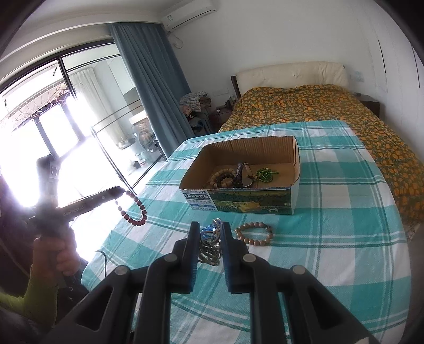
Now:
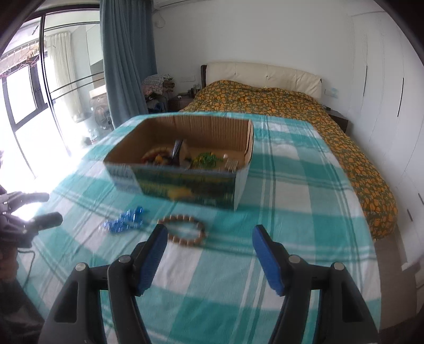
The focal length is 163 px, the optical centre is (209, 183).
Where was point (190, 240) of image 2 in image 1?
[262, 241]
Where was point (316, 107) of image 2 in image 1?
[347, 96]
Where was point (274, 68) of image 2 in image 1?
[298, 66]
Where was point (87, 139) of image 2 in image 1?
[136, 163]
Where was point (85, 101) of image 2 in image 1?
[127, 128]
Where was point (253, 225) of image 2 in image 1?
[307, 223]
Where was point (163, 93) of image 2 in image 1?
[201, 110]
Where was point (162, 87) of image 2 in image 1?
[200, 104]
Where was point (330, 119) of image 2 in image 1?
[362, 106]
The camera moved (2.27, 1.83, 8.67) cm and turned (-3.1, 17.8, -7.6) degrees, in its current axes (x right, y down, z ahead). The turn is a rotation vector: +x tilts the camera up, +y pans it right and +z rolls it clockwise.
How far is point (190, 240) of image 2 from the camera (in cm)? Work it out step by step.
Match in image 1: (262, 241)
Lens distortion: too large to triangulate
Estimated depth ~ 23.4 cm
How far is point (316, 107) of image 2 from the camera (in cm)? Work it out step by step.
Match in image 1: (347, 96)
Lens distortion: too large to triangulate
Estimated depth ~ 158.4 cm
